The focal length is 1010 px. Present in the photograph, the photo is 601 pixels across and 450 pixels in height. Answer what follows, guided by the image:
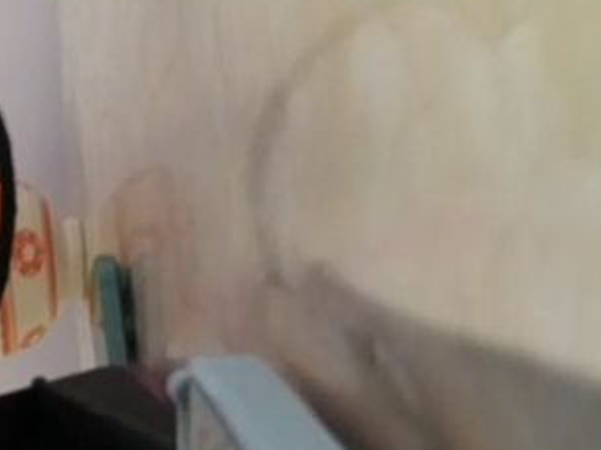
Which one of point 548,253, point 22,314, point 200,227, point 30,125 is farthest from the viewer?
point 30,125

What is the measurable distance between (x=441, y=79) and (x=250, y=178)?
8.8 cm

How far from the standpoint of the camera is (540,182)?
0.305 ft

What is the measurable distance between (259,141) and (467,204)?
8.6cm

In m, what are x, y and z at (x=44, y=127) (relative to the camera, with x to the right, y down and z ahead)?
(-0.179, -0.070, 0.696)

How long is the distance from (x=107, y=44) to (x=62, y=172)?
0.997 feet

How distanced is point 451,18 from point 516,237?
1.04 inches

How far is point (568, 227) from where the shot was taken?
3.48 inches

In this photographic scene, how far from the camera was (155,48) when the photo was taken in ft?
0.963

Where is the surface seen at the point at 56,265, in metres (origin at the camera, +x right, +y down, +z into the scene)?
(-0.137, 0.022, 0.557)

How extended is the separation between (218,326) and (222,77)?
57 millimetres

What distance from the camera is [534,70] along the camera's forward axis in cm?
9.3

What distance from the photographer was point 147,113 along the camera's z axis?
31.4 centimetres

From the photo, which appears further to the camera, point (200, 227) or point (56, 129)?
point (56, 129)

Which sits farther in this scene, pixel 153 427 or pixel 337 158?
pixel 153 427

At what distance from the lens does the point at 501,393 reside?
10.1 cm

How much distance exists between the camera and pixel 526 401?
0.096 m

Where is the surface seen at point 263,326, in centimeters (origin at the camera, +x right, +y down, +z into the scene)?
(-0.7, 1.9, 19.0)

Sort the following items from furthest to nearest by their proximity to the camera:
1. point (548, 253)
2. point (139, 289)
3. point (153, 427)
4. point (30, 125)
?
point (30, 125), point (139, 289), point (153, 427), point (548, 253)

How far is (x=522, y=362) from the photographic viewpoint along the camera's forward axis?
97 millimetres

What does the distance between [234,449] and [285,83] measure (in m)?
0.070

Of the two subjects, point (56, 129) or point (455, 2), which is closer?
point (455, 2)

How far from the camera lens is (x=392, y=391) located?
129 millimetres
